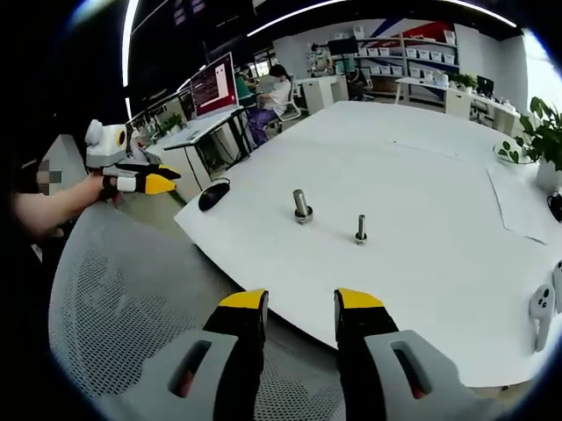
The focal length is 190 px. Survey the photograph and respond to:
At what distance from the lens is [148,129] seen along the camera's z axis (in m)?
3.152

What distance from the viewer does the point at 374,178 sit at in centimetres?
40.8

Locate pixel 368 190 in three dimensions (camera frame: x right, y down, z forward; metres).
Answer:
(0.163, -0.043, 0.384)

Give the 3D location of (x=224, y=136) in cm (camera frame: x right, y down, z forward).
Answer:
(-98.9, -105.5, 236.9)

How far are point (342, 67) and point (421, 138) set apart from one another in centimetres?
397.2

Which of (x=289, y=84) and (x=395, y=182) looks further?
(x=289, y=84)

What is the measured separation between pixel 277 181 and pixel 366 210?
0.249 meters

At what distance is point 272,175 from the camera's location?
1.717 ft

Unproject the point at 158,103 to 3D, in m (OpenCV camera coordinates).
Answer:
(-4.015, -3.189, 3.709)

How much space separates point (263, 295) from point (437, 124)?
94.5 cm

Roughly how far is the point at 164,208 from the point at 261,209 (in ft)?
8.340

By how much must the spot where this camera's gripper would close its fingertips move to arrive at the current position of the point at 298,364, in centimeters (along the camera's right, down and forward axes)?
(-0.6, 14.5, 5.2)

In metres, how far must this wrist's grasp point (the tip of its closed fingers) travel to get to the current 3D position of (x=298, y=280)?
0.158

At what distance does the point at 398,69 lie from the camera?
3.291 meters

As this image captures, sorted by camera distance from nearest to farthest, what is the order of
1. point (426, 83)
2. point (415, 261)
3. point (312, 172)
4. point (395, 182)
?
1. point (415, 261)
2. point (395, 182)
3. point (312, 172)
4. point (426, 83)

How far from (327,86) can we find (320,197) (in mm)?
3766

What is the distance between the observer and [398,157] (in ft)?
1.479

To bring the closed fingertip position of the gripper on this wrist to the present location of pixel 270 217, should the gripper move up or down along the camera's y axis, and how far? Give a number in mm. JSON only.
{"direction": "up", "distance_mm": 39}

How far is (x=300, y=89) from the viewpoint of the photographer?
343.9 cm

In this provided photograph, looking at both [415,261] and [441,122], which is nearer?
[415,261]

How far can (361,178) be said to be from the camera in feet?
1.375

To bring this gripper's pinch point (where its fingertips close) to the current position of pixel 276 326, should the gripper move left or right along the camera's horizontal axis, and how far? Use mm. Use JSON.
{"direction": "left", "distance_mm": 37}

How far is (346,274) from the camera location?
26.2 cm

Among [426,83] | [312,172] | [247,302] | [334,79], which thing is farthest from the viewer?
[334,79]

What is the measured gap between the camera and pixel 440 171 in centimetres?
37.0

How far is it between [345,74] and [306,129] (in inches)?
147.29

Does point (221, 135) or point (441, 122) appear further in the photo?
point (221, 135)
